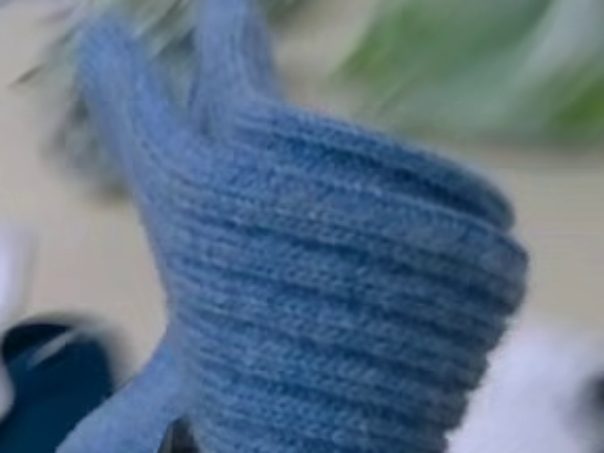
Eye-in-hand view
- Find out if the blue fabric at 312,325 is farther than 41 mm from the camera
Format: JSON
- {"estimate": true}
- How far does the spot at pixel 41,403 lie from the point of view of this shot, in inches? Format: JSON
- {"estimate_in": 14.3}
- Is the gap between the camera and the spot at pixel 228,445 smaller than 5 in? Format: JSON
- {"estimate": true}
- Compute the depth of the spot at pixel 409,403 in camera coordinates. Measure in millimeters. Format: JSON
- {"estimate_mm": 60}
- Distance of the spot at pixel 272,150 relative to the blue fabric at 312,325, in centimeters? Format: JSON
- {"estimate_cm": 1.3}
